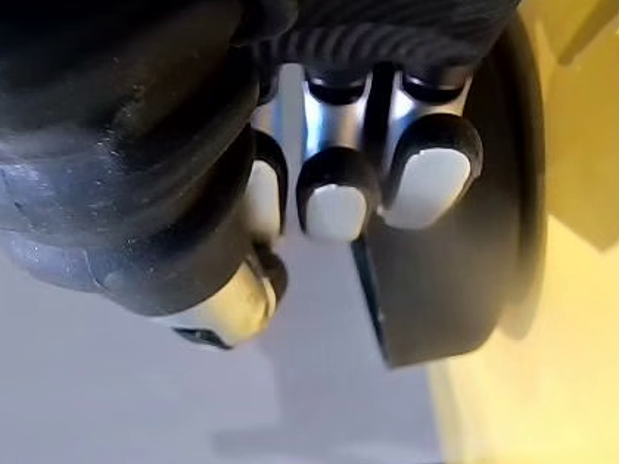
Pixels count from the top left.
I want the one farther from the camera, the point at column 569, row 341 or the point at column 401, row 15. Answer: The point at column 569, row 341.
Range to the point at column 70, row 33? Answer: 4.3cm.
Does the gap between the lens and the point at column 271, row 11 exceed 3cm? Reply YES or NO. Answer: YES.
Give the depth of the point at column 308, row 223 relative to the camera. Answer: 12.1cm.
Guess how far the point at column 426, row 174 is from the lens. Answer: 11.3cm.
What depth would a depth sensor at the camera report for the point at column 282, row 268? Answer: 12.4cm.
